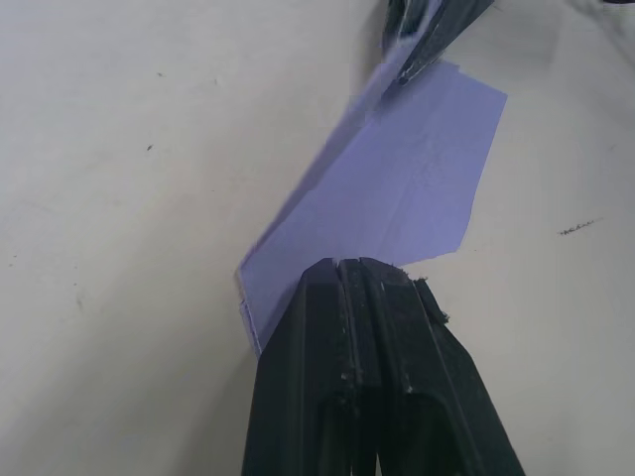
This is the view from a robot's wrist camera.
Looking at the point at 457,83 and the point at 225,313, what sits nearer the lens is the point at 225,313.
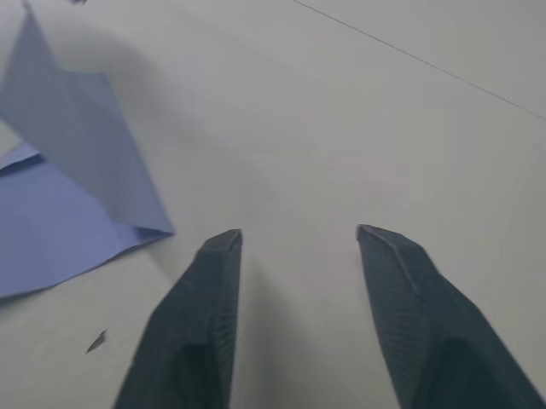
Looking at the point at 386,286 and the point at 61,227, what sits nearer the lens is the point at 386,286.
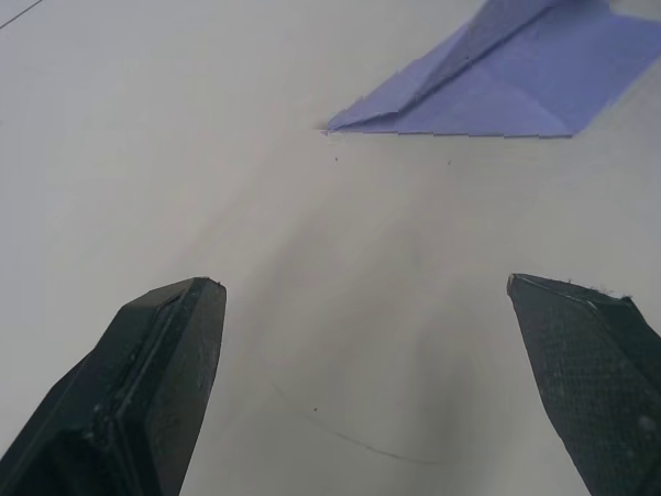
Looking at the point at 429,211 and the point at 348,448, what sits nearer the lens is the point at 348,448.
